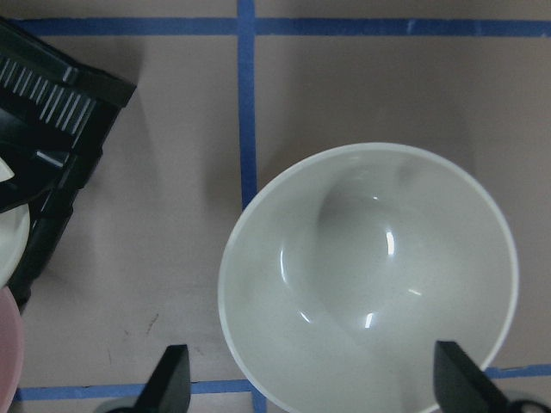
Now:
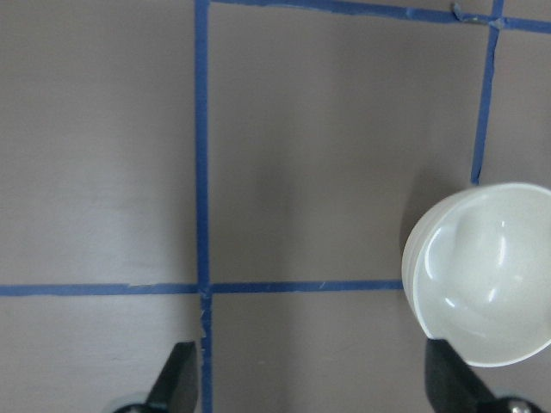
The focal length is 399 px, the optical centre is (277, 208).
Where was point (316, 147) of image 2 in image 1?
out of view
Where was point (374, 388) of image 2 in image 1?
out of view
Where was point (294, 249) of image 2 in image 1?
out of view
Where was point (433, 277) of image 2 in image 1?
out of view
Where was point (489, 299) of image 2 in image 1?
out of view
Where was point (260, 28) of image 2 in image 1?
out of view
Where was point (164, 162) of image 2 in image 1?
out of view
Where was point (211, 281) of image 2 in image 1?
out of view
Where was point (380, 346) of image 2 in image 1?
out of view
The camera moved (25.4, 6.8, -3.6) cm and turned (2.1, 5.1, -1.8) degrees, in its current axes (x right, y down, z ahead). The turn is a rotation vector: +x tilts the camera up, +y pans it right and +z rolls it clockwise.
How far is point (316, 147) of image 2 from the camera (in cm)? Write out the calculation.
In image 1: out of view, so can't triangulate
Estimated depth ≈ 33.6 cm
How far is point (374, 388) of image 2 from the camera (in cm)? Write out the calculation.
In image 1: out of view, so can't triangulate
Estimated depth ≈ 38.9 cm
